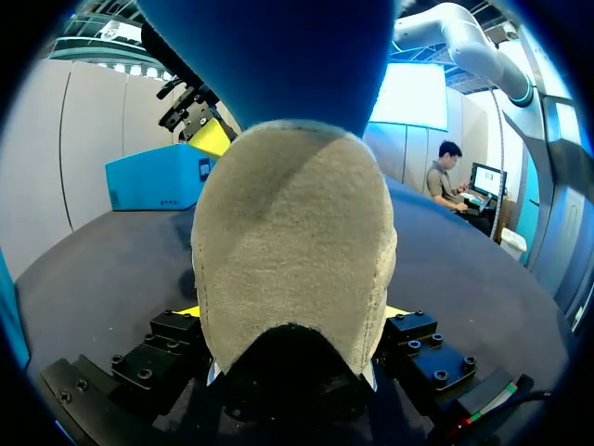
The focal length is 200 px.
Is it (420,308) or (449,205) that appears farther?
(449,205)

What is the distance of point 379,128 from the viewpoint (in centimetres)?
181.5

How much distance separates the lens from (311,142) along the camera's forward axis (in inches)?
1.98

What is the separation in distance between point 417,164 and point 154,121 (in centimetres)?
308.6

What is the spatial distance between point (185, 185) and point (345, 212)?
0.404 meters

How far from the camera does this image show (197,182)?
1.328ft

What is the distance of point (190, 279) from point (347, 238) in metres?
0.175

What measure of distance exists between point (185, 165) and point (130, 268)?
0.255 m

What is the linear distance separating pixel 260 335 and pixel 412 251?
0.787 feet

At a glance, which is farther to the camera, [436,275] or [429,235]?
[429,235]

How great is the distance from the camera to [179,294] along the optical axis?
0.151 meters

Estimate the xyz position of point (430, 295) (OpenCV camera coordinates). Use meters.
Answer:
(0.130, 0.065, 0.149)

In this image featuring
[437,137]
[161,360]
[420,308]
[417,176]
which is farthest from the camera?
[417,176]

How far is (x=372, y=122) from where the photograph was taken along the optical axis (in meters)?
1.637

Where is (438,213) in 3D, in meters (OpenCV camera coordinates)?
(0.344, -0.035, 0.380)

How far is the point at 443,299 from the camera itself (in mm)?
139

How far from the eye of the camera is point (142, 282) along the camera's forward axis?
154 millimetres

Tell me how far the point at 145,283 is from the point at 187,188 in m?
0.267

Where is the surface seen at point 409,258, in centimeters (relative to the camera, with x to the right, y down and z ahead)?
(14.1, 3.8, 21.0)

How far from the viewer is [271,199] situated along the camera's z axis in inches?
2.03

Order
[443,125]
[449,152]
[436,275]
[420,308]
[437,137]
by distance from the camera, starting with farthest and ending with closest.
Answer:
[437,137] → [449,152] → [443,125] → [436,275] → [420,308]

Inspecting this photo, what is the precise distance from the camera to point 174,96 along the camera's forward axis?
68.20 inches

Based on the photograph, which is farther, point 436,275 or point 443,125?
point 443,125
